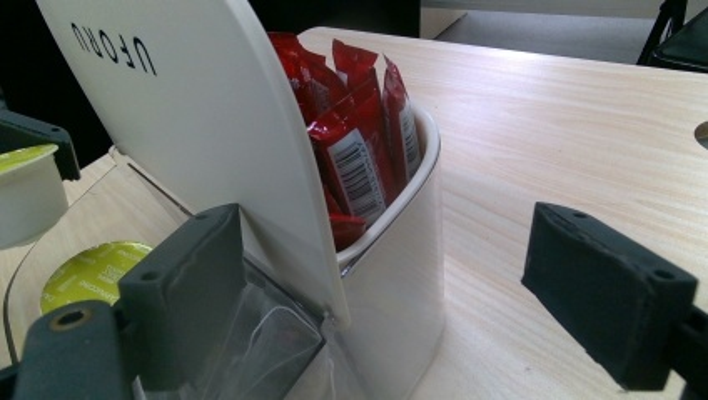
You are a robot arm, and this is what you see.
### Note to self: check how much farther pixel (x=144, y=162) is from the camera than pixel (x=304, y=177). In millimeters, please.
Depth difference is 85 mm.

